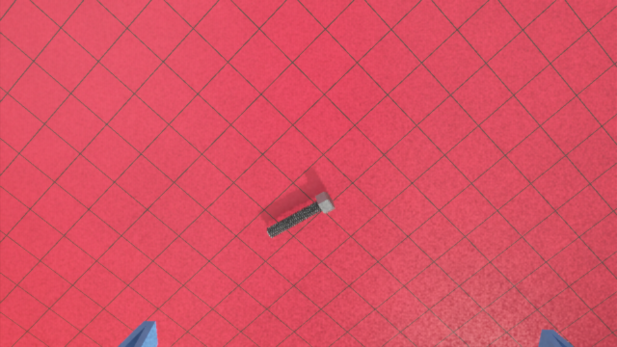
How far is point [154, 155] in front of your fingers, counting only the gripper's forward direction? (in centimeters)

Around 12.2 cm

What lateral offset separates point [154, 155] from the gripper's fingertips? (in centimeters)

8.6 cm left

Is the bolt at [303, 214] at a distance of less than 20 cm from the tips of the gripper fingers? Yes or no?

Yes

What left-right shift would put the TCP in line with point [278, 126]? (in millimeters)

26 mm left

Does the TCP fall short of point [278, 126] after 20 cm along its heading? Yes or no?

No

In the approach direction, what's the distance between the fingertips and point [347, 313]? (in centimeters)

Around 12.4 cm

